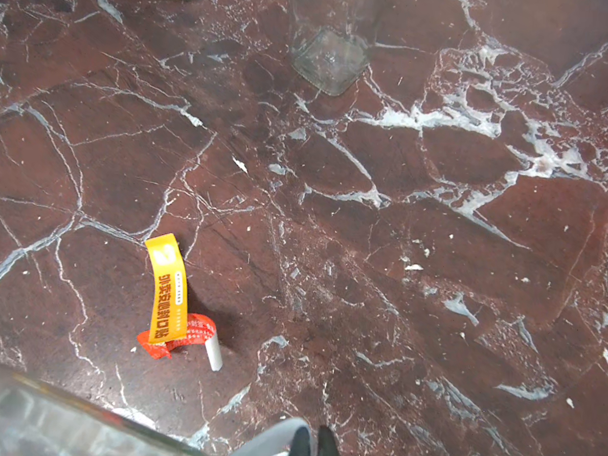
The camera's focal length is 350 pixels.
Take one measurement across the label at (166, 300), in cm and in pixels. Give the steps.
Physical size ~ 6.8 cm
Opposite edges: (165, 235), (168, 340)
Size in the image = sqrt((168 - 165)**2 + (340 - 235)**2) = 105 px
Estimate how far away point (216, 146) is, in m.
0.261
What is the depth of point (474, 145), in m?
0.268
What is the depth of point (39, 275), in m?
0.232
